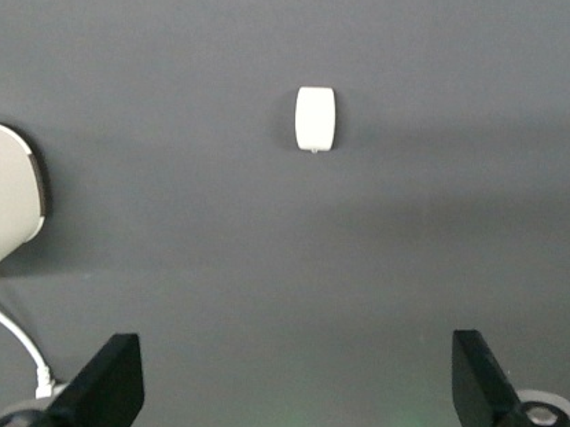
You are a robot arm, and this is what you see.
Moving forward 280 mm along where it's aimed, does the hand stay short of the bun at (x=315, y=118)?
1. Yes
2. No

1

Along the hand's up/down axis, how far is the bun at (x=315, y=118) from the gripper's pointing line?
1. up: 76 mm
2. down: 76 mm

1

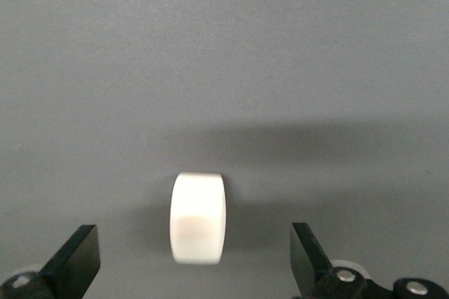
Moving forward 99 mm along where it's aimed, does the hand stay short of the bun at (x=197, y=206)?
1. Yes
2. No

2

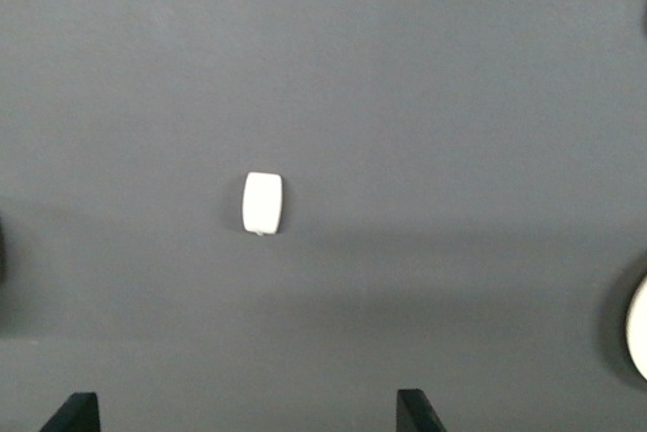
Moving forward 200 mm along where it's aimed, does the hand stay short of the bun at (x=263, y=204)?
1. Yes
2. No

1

